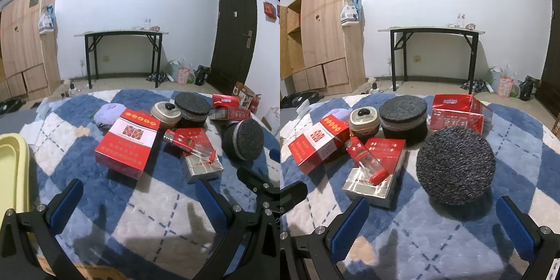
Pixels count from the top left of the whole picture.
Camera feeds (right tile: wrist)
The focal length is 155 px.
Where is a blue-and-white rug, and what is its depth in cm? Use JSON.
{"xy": [518, 142], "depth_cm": 23.7}
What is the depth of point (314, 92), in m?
1.401
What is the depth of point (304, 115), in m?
0.322
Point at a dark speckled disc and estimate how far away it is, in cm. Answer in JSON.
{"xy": [455, 164], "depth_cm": 13.6}
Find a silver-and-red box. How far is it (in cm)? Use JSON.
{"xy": [392, 152], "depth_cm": 20.1}
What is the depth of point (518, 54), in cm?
141.1
